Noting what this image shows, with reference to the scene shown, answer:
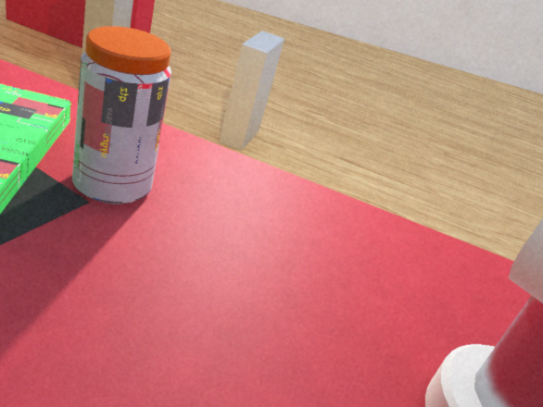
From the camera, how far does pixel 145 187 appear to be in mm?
504

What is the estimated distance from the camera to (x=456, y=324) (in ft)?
1.60

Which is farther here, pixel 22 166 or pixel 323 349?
pixel 22 166

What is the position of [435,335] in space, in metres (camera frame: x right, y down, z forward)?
(0.138, 0.111, 0.467)

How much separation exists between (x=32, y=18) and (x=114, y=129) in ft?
7.36

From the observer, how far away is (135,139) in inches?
18.10

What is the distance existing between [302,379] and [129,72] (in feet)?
0.87

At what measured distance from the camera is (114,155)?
18.21 inches

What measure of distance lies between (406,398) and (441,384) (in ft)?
0.11

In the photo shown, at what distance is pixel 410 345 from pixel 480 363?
0.06 m

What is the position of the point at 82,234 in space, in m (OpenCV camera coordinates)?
(-0.157, 0.026, 0.456)

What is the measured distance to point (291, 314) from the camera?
442mm

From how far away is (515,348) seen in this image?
34.6 centimetres

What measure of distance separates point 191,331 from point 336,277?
6.02 inches

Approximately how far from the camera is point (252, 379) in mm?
381

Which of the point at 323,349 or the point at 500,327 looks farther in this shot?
the point at 500,327

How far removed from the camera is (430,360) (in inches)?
17.38

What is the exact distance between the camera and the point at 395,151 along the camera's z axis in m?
2.32

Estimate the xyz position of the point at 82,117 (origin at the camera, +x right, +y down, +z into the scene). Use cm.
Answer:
(-15.8, -7.2, 45.5)

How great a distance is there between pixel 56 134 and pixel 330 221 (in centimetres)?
29.4
